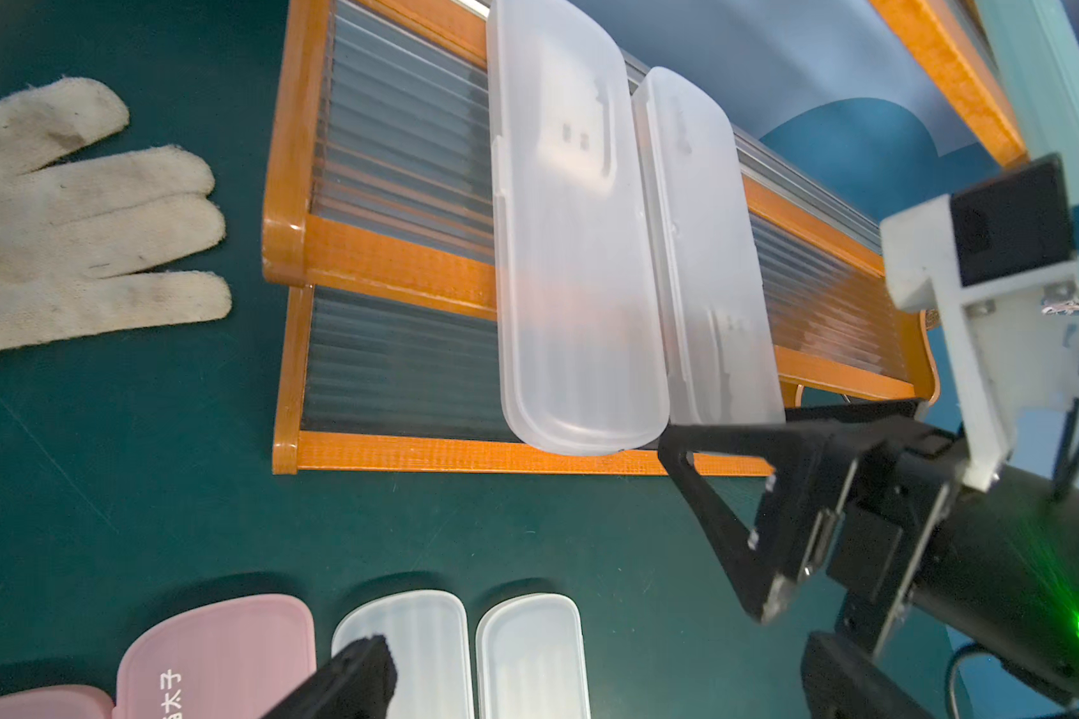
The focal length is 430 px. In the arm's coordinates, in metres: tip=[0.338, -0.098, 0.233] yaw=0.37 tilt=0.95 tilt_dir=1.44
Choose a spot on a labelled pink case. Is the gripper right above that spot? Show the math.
Labelled pink case: pixel (221, 660)
Spot straight below the gripper: (410, 590)
Offset right in the picture ≈ -0.083 m
Offset up in the picture ≈ -0.026 m
Picture right, in the arm's axes = (cos(yaw), sin(yaw)) = (cos(0.37), sin(0.37)) = (0.932, 0.362)
Picture up, in the arm's axes = (-sin(yaw), cos(yaw)) = (-0.362, 0.932)
Move = offset right × picture right + offset up × picture up = -0.083 × (0.932, 0.362) + (-0.026) × (-0.362, 0.932) = (-0.068, -0.054) m
Target = tip + move = (0.338, -0.098) + (-0.068, -0.054) = (0.270, -0.152) m
Length of the move = √((-0.068)² + (-0.054)²) = 0.087 m
Lined up (within 0.02 m)? 0.087 ≥ 0.02, so no
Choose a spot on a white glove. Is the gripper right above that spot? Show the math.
White glove: pixel (98, 218)
Spot straight below the gripper: (410, 590)
Offset right in the picture ≈ -0.175 m
Offset up in the picture ≈ 0.175 m
Picture right, in the arm's axes = (cos(yaw), sin(yaw)) = (cos(0.37), sin(0.37)) = (0.932, 0.362)
Picture up, in the arm's axes = (-sin(yaw), cos(yaw)) = (-0.362, 0.932)
Move = offset right × picture right + offset up × picture up = -0.175 × (0.932, 0.362) + 0.175 × (-0.362, 0.932) = (-0.226, 0.100) m
Target = tip + move = (0.338, -0.098) + (-0.226, 0.100) = (0.112, 0.002) m
Length of the move = √((-0.226)² + 0.100²) = 0.247 m
Lined up (within 0.02 m)? 0.247 ≥ 0.02, so no
